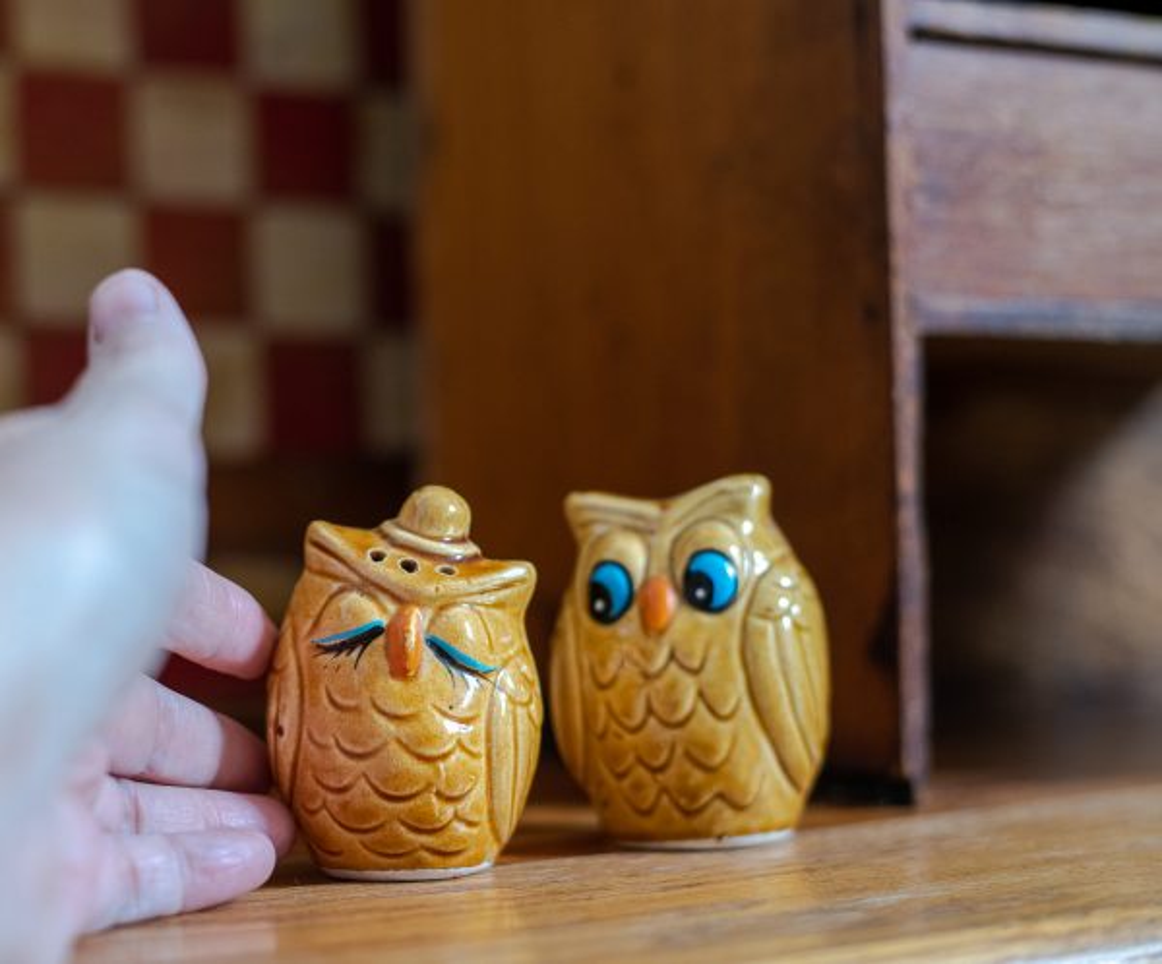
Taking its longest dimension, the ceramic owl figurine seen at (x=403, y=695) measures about 8.3 cm.
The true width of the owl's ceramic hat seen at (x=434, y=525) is 2.1 cm.
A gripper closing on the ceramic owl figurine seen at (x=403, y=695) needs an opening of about 5.7 cm.
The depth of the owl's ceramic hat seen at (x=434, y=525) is 52.9 cm.
